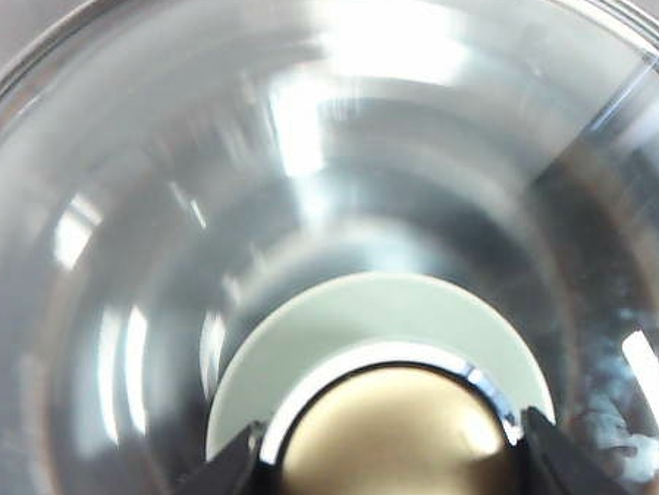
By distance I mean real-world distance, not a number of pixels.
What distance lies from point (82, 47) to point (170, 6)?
0.024 m

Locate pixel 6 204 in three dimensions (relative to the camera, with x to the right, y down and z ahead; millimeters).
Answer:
(-84, -11, 188)

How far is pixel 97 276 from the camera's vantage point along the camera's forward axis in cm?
21.9

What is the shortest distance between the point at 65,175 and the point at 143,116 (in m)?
0.027

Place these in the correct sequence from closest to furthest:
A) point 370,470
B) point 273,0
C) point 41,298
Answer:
point 370,470, point 273,0, point 41,298

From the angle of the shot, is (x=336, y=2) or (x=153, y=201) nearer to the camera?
(x=336, y=2)

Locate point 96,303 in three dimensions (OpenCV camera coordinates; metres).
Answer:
(-0.074, 0.018, 0.222)

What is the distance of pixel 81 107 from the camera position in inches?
7.36

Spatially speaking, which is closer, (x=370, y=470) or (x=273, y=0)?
(x=370, y=470)

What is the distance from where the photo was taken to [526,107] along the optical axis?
8.12 inches

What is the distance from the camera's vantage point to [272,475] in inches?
4.04

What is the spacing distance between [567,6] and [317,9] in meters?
0.067

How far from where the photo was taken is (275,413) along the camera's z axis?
10.5 cm

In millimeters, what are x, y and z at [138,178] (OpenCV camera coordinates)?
(-57, -21, 212)

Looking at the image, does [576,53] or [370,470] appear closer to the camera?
[370,470]

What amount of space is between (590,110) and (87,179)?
0.148 m

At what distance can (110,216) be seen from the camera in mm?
213

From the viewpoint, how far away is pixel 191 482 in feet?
0.297

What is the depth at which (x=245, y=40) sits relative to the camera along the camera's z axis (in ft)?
0.629

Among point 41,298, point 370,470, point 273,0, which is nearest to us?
point 370,470

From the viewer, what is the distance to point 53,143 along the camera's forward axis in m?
0.188

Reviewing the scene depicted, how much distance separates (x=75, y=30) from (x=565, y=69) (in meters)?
0.131

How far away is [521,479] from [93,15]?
14.7 centimetres
